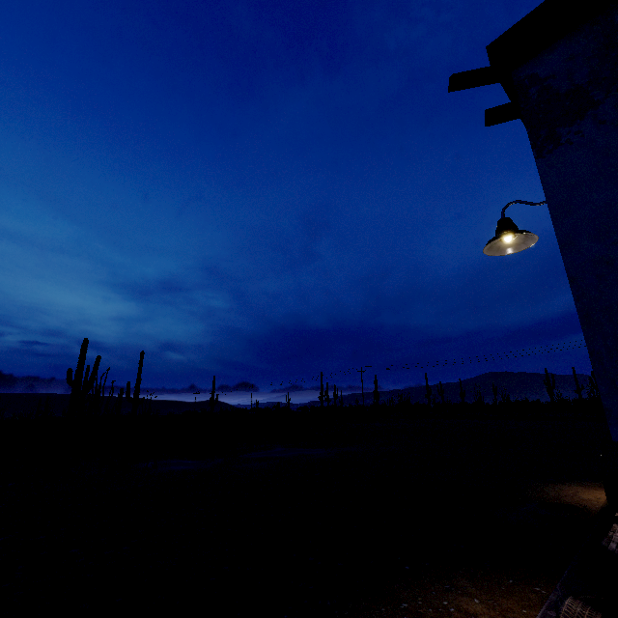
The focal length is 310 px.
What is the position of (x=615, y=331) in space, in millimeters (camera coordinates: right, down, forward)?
(1491, 110, 1503)

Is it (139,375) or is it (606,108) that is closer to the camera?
(606,108)

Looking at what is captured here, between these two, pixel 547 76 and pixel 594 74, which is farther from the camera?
pixel 547 76

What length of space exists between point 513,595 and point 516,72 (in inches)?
186

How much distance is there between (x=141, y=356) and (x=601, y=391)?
45.7 metres

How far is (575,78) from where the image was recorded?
5.97ft

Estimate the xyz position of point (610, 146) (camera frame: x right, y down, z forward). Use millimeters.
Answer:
(1604, -865, 1643)

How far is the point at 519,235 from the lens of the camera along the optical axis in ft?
9.84

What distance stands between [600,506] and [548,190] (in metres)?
7.16

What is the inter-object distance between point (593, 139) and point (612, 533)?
207 cm

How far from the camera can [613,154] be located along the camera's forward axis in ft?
5.34

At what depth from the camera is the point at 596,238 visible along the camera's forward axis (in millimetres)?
1620

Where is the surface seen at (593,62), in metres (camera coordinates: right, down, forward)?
(1.63, -1.41, 1.77)

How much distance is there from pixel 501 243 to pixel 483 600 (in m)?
3.60

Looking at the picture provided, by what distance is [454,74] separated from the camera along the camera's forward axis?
8.18ft

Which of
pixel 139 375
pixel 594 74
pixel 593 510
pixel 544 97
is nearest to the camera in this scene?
pixel 594 74

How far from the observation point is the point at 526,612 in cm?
290

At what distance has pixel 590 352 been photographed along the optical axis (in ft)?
5.11

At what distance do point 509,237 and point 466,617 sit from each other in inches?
142

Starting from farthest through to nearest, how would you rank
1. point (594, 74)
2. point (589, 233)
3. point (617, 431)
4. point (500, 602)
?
point (500, 602) > point (594, 74) > point (589, 233) > point (617, 431)

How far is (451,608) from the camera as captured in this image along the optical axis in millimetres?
2998

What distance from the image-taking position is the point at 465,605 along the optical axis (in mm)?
3002

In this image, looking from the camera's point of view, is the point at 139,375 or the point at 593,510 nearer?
the point at 593,510
